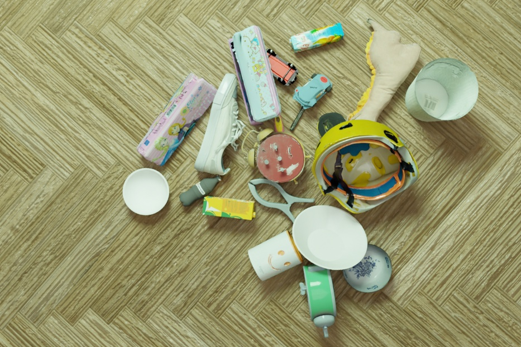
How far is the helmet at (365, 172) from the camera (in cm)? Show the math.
Opposite edges: (319, 188), (400, 138)
True size ~ 21.1 cm
Size in pixels = sqrt((400 - 319)**2 + (188 - 138)**2) = 95 px
Focal length ~ 510 px
Depth = focal length * true size / size in pixels = 510 * 21.1 / 95 = 113.3 cm
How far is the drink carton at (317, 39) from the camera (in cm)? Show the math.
Opposite edges: (291, 45), (343, 30)
True size ~ 12.9 cm
Size in pixels = sqrt((343 - 291)**2 + (45 - 30)**2) = 54 px
Depth = focal length * true size / size in pixels = 510 * 12.9 / 54 = 121.8 cm
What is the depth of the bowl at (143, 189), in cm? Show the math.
Opposite edges: (122, 191), (169, 191)
True size ~ 11.3 cm
Size in pixels = 169 - 122 = 47 px
Depth = focal length * true size / size in pixels = 510 * 11.3 / 47 = 122.6 cm
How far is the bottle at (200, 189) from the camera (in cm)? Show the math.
Opposite edges: (181, 202), (220, 177)
True size ~ 11.2 cm
Size in pixels = sqrt((220 - 181)**2 + (202 - 177)**2) = 46 px
Depth = focal length * true size / size in pixels = 510 * 11.2 / 46 = 124.2 cm
